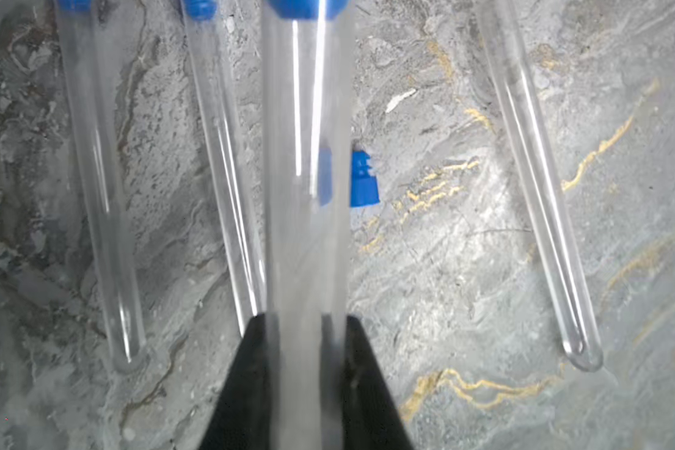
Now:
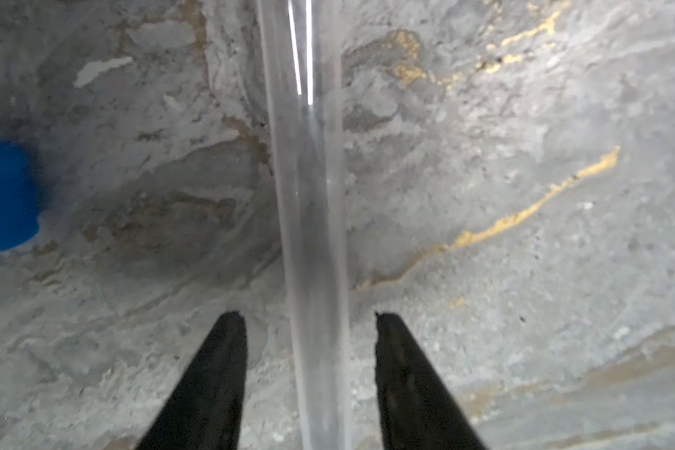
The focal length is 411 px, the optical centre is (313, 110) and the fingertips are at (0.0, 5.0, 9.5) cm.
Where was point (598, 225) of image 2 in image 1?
[665, 118]
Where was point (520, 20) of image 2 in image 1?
[591, 27]
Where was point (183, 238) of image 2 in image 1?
[452, 189]
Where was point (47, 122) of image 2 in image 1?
[371, 137]
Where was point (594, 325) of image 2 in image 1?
out of view
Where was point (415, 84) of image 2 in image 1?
[554, 68]
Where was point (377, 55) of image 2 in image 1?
[533, 58]
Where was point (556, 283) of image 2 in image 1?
[659, 158]
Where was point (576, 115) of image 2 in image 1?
[631, 64]
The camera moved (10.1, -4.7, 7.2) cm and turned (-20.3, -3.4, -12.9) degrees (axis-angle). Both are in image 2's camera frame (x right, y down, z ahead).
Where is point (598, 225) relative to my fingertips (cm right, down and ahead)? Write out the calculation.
Match in image 1: (665, 118)
Lens distortion: small
With the camera's turn undone = (665, 118) rotated by (20.3, 3.4, 12.9) degrees = (723, 55)
Parallax in y = 55 - 225 = -170 px
Pixels from centre = 55 - 110 = -55 px
Depth = (focal length · move down - pixels from centre · move ahead) / parallax = (411 · (-4.7) - (-55) · 7.2) / (-170) = (-1931.7 - (-396)) / (-170) = -1535.7 / (-170) = 9.0 cm
Right of the camera = (x - centre x) · depth / focal length = (598 - 313) · 9.0 / 411 = 6.2 cm
Down from the camera = (y - centre y) · depth / focal length = (225 - 110) · 9.0 / 411 = 2.5 cm
Offset = (right, down, depth) - fingertips = (6.2, 2.5, 9.0) - (0.0, 5.0, 9.5) = (6.2, -2.5, -0.5) cm
If I closed now, would that point be between the fingertips? no
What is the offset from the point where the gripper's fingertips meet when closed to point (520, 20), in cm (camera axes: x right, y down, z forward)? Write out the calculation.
Match in image 1: (591, 27)
Lens distortion: small
With the camera's turn undone = (591, 27) rotated by (20.3, 3.4, 12.9) degrees = (697, -67)
Parallax in x = 697 - 520 = 177 px
Pixels from centre = 697 - 313 = 384 px
Depth = (focal length · move right - pixels from centre · move ahead) / parallax = (411 · 10.1 - 384 · 7.2) / 177 = (4151.1 - 2764.8) / 177 = 1386.3 / 177 = 7.8 cm
Right of the camera = (x - centre x) · depth / focal length = (520 - 313) · 7.8 / 411 = 3.9 cm
Down from the camera = (y - centre y) · depth / focal length = (20 - 110) · 7.8 / 411 = -1.7 cm
Offset = (right, down, depth) - fingertips = (3.9, -1.7, 7.8) - (0.0, 5.0, 9.5) = (3.9, -6.7, -1.7) cm
If I closed now, would that point be between the fingertips? no
